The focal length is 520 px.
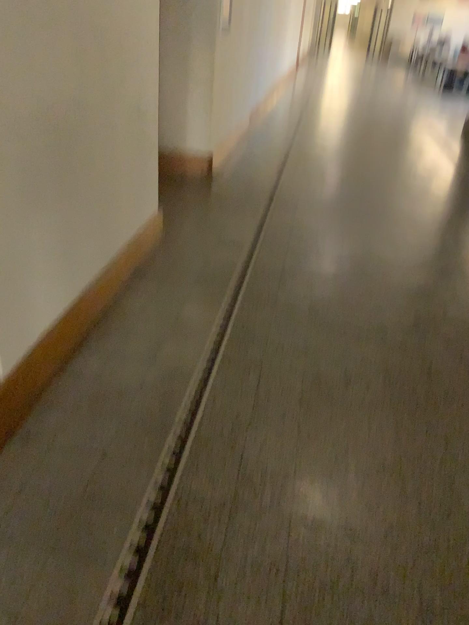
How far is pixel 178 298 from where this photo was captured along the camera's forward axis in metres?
2.91

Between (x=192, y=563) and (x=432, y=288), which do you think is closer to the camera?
(x=192, y=563)

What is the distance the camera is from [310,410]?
7.21 feet

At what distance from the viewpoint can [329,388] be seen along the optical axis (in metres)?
2.34

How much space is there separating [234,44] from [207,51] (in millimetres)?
289

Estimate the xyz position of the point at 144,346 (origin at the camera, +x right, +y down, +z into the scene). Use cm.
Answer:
(-43, 20, 248)

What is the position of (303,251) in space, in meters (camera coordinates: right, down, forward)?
(0.48, -0.38, 3.58)

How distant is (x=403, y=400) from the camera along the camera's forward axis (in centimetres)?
230

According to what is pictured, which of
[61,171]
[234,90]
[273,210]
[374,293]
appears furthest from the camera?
[234,90]

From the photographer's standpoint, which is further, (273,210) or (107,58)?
(273,210)

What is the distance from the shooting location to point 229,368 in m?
2.40

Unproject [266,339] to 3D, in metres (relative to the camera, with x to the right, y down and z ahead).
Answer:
(0.17, 0.17, 2.64)

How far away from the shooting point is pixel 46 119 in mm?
1896

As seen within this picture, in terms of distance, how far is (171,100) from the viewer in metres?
4.73

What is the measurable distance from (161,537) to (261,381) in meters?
0.89

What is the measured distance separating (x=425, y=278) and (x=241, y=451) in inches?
79.0

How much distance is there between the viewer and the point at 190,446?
1.97 metres

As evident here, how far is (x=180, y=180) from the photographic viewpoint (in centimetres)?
470

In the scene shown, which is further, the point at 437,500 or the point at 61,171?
the point at 61,171

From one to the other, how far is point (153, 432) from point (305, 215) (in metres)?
2.55

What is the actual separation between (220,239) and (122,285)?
96 centimetres

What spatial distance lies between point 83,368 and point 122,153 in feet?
3.88

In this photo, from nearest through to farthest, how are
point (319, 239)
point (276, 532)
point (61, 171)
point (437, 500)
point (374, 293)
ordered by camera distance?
1. point (276, 532)
2. point (437, 500)
3. point (61, 171)
4. point (374, 293)
5. point (319, 239)
